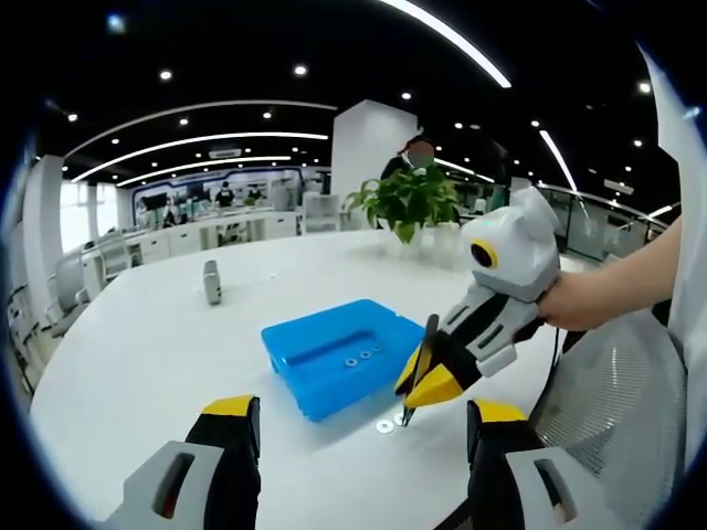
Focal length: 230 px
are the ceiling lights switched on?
yes, they're on
Is the point at (240, 171) farther from the camera than the loose washers near (384, 426)? Return a boolean.
True
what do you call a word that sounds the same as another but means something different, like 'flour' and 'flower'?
that's called a homophone.
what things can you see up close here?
there's a blue plastic box, some small metal washers, a leafy green plant, a small grey object and a white hand-held gripper with yellow tips holding a thin dark tool.
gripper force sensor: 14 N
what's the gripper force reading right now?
14 N
How much distance separates the camera from the tweezers near (421, 363)? In cm, please. Number only.
17.9
30 centimetres — is the potted plant near (408, 199) closer than that to the camera? Return a boolean.
False
Under 810 centimetres from the camera, the point at (296, 151)? Return a boolean.
True
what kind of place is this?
an open-plan office
